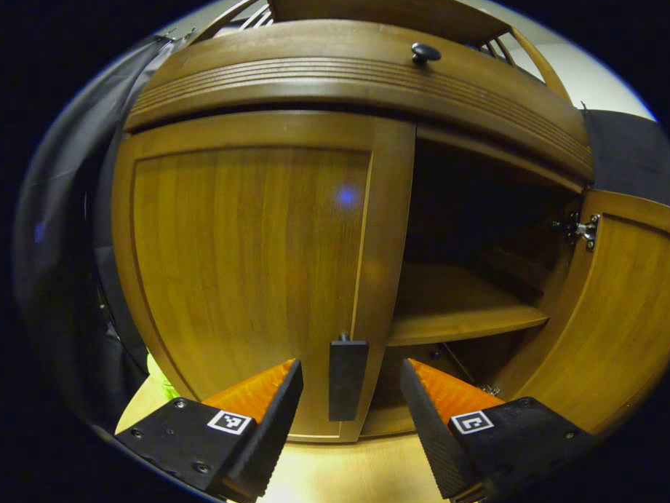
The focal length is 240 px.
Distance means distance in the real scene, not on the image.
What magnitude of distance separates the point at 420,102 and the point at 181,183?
191 mm

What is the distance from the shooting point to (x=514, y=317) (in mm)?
223

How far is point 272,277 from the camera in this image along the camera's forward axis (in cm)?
17.0

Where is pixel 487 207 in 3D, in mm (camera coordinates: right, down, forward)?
(285, -96, 363)

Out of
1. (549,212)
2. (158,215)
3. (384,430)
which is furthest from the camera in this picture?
(384,430)

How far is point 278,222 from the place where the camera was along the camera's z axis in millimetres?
159

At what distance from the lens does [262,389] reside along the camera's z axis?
95 mm

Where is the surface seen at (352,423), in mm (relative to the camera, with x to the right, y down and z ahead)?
(18, 264, 234)

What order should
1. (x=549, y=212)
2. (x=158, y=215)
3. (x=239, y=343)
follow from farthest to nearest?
(x=549, y=212), (x=239, y=343), (x=158, y=215)

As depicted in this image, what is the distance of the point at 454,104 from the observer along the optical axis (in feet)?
0.412

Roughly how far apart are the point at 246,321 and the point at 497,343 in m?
0.429

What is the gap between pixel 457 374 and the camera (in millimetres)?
422

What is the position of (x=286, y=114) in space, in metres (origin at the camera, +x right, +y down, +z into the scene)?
(-0.034, -0.104, 0.129)

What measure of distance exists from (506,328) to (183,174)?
0.367 m

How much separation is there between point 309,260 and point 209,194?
94mm

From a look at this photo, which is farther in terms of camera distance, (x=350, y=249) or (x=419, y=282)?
(x=419, y=282)

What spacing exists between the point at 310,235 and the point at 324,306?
65 mm

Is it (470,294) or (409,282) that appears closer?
(470,294)

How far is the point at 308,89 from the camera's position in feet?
0.405

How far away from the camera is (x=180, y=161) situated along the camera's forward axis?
0.455 ft

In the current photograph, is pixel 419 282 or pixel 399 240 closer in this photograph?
pixel 399 240

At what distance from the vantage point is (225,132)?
5.19 inches
